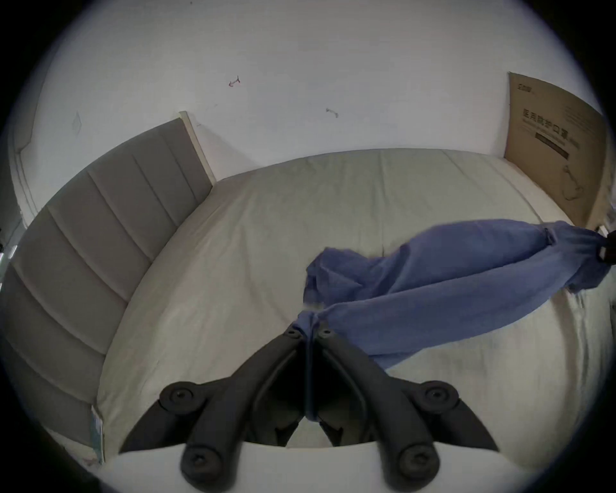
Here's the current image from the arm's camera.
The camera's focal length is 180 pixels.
Tell me the distance from the viewpoint to the point at (185, 265).
[a] 25.9 inches
[b] 48.8 inches
[c] 7.3 inches
[d] 13.7 inches
=> d
Find which of the point at (246, 218) and the point at (183, 369) lies farther from the camera.
[a] the point at (183, 369)
[b] the point at (246, 218)
=> b
What distance is the point at (232, 95) from the camera at?
[a] 48.0 inches
[b] 30.7 inches
[c] 19.7 inches
[d] 74.9 inches
=> c
Judging from the image, how far is the point at (232, 95) from the point at (246, 218)?
[a] 21.2 inches
[b] 10.2 inches
=> a
Guess how far the point at (366, 134) is from the lens.
[a] 23.5 inches
[b] 50.0 inches
[c] 5.2 inches
[d] 11.0 inches
=> a
i need the depth for the point at (386, 389)
[a] 1.9 inches
[b] 1.1 inches
=> a
Could you estimate how far the point at (417, 173) is from the camera?
[a] 16.6 inches
[b] 31.5 inches
=> a
How much distance lies between the point at (386, 389) and the point at (366, 134), point to point?
[a] 29.9 inches
[b] 49.8 inches
=> a
